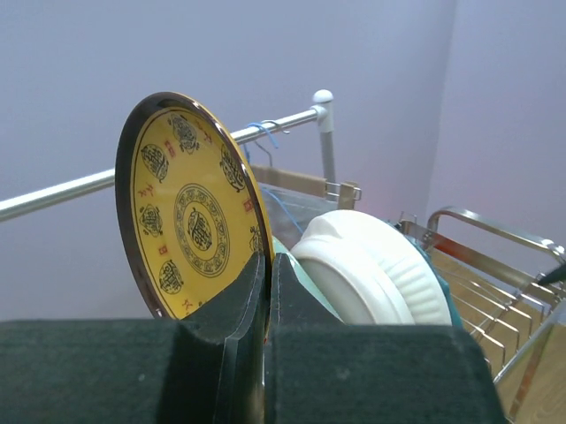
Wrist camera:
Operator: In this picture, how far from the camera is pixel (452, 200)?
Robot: 1.057 metres.
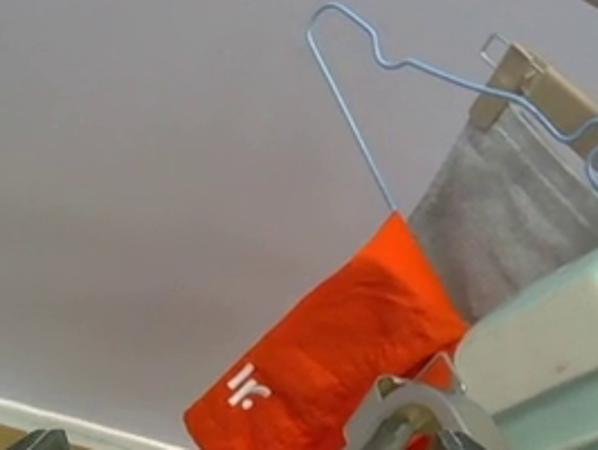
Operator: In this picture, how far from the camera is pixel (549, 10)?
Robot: 0.702 metres.
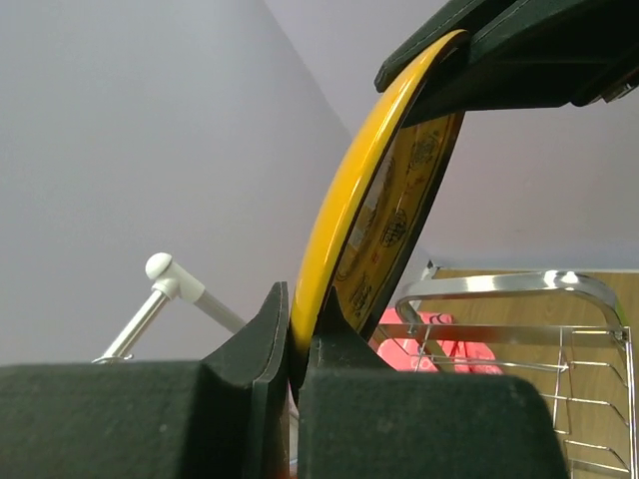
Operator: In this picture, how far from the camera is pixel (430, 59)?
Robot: 0.117 metres.
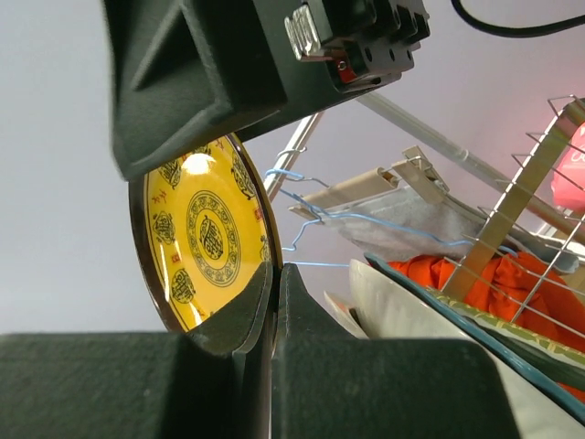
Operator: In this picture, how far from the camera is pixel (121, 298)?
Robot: 0.657 metres.
